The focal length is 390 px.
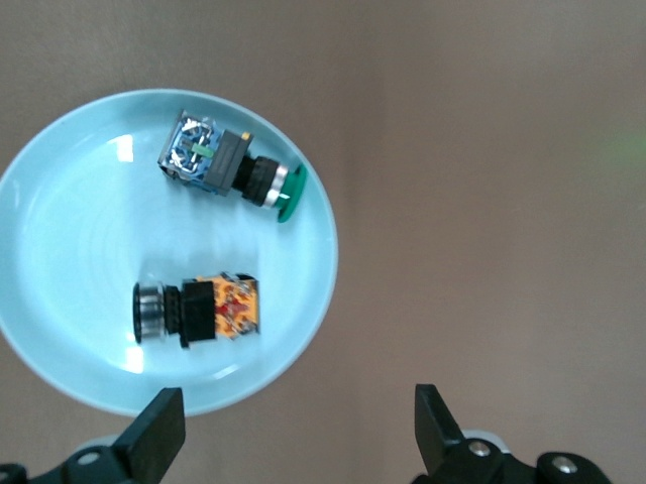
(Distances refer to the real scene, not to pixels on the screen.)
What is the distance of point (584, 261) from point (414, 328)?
0.186 m

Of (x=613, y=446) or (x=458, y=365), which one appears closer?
(x=458, y=365)

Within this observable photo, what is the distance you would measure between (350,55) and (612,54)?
0.263m

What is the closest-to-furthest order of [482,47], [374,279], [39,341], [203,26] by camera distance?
[39,341]
[203,26]
[374,279]
[482,47]

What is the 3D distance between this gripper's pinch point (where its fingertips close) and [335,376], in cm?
11.5

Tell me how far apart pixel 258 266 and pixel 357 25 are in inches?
7.04

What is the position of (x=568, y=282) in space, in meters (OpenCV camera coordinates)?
(0.218, 0.033, 0.349)

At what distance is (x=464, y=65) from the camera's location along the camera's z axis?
0.300m

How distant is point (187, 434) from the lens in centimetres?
24.2

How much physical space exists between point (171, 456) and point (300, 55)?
0.235 metres

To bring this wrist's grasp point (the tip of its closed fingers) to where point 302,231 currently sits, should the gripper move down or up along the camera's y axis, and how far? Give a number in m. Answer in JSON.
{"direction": "up", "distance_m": 0.072}

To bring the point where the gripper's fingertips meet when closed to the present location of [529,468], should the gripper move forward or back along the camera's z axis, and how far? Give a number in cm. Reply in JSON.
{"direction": "back", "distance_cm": 6.1}

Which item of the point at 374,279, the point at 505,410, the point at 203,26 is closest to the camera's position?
the point at 203,26

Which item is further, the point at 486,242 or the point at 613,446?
the point at 613,446

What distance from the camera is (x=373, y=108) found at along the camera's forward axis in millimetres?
275

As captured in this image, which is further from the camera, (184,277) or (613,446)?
(613,446)

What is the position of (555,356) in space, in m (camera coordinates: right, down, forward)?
(0.205, 0.099, 0.347)

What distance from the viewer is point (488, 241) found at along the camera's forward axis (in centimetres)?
31.5

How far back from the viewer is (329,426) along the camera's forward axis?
0.900 ft

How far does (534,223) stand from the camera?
331 millimetres

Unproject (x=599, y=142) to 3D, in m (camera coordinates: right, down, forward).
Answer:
(0.249, -0.095, 0.354)

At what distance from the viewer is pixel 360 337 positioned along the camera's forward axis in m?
0.280

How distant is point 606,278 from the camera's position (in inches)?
14.38

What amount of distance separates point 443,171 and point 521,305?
0.444 feet

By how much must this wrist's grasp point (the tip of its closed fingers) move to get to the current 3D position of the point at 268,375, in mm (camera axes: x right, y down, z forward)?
(-25, 19, 80)

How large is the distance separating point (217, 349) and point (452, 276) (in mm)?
182

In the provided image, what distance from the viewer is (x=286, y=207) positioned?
0.756ft
